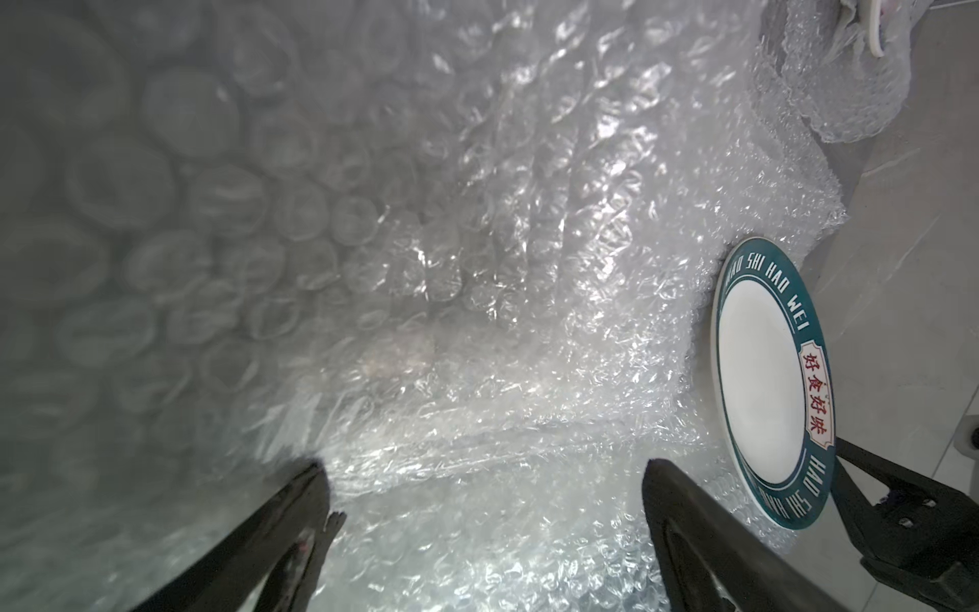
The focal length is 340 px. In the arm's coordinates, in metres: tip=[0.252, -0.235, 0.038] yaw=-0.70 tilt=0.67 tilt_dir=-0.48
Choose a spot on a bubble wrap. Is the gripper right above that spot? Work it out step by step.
Bubble wrap: at (368, 232)
Spot straight below the gripper: (443, 441)
Offset right in the image ≈ -0.018 m
Offset up in the image ≈ 0.066 m
Image right, in the arm's axes = (cos(yaw), sin(yaw)) = (cos(-0.70), sin(-0.70)) = (0.765, -0.644)
Image up, in the arm's axes = (-sin(yaw), cos(yaw)) = (0.644, 0.765)
Move = offset right × image right + offset up × image up = -0.018 × (0.765, -0.644) + 0.066 × (0.644, 0.765) = (0.029, 0.062) m
Target = tip + move = (0.252, -0.235) + (0.029, 0.062) = (0.281, -0.173) m
Length of the move = √(0.029² + 0.062²) = 0.068 m
Lined up (within 0.02 m)? 0.068 ≥ 0.02, so no
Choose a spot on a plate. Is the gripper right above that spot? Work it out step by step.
Plate: at (773, 385)
Spot straight below the gripper: (443, 441)
Offset right in the image ≈ 0.266 m
Offset up in the image ≈ -0.066 m (measured in the arm's xy plane; from this camera angle, the point appears above the landing spot)
Image right, in the arm's axes = (cos(yaw), sin(yaw)) = (cos(-0.70), sin(-0.70)) = (0.765, -0.644)
Image up, in the arm's axes = (-sin(yaw), cos(yaw)) = (0.644, 0.765)
Move = offset right × image right + offset up × image up = 0.266 × (0.765, -0.644) + (-0.066) × (0.644, 0.765) = (0.161, -0.222) m
Target = tip + move = (0.252, -0.235) + (0.161, -0.222) = (0.413, -0.457) m
Length of the move = √(0.161² + (-0.222)²) = 0.274 m
Lined up (within 0.02 m)? 0.274 ≥ 0.02, so no
